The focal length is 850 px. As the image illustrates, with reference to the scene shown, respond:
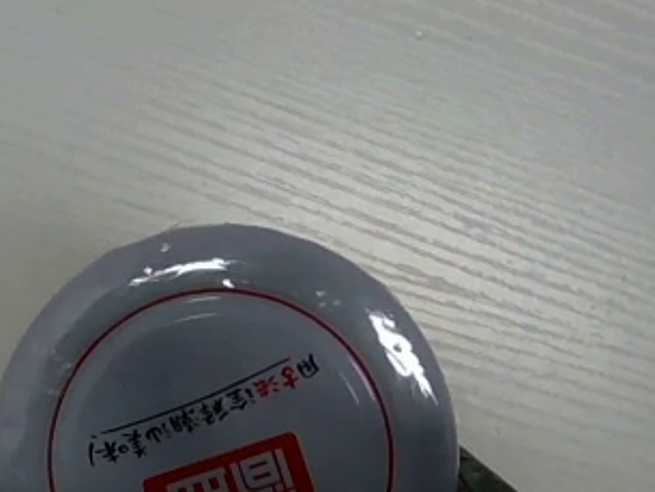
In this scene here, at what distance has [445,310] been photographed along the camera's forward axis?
202 millimetres

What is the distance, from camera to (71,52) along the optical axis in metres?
0.202

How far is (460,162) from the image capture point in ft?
0.670

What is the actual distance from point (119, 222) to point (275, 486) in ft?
0.362

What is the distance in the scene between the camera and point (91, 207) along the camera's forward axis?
200mm

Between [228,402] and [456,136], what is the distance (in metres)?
0.116

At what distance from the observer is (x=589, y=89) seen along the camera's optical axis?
0.206m

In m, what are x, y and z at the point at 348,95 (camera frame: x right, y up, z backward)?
(0.005, 0.035, -0.204)

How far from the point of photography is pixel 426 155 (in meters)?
0.204

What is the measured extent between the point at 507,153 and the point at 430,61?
28 mm

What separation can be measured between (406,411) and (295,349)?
0.055 feet

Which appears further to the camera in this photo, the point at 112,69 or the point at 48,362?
the point at 112,69

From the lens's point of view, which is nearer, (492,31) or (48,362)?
(48,362)

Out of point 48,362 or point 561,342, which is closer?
point 48,362

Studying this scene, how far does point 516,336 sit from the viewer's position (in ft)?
0.663

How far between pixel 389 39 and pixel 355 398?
0.118 meters

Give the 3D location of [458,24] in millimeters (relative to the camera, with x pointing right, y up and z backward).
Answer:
(30, 51, -206)

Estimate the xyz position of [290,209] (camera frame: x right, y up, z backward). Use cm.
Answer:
(-0.9, 0.8, -20.2)

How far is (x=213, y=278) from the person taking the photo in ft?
0.357

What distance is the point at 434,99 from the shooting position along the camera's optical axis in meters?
0.205
